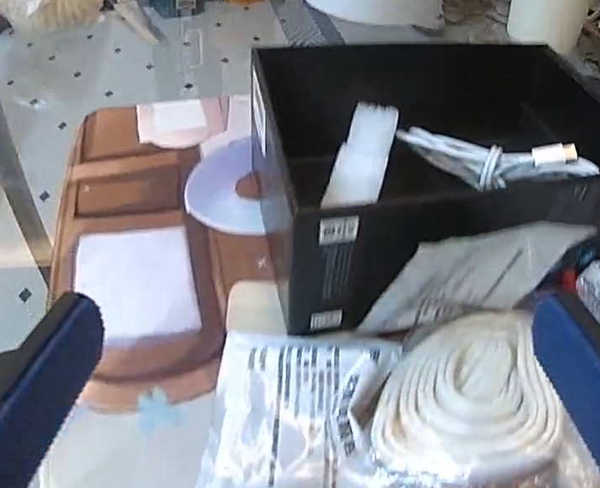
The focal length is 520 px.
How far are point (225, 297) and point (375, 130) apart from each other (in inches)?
4.44

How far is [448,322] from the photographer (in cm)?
19.6

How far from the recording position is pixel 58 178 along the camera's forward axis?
0.908 ft

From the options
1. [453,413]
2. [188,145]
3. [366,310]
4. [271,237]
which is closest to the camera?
[453,413]

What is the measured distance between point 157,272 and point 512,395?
0.161 metres

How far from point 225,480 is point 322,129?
0.609 ft

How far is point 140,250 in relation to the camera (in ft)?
0.797

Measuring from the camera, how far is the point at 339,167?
228 millimetres

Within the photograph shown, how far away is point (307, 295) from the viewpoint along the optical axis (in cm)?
19.3

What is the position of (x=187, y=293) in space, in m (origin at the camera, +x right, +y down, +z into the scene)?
(-0.050, 0.023, 0.228)

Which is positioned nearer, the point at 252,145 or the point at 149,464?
the point at 149,464

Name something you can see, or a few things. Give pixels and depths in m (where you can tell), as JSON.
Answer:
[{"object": "coiled white cable", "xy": [490, 159]}, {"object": "printed plastic bag", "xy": [281, 418], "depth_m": 0.188}, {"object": "black box", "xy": [323, 259], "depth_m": 0.178}, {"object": "white foam strip", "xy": [365, 151], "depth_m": 0.241}, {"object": "knife", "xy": [130, 8], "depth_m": 0.446}]

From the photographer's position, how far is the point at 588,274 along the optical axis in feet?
0.702

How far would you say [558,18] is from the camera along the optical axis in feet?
1.248

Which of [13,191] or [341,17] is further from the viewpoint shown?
[341,17]

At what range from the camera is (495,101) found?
28.5cm

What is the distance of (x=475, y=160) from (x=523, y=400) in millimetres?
142

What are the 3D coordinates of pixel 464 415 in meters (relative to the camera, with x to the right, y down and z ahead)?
(0.051, 0.057, 0.153)
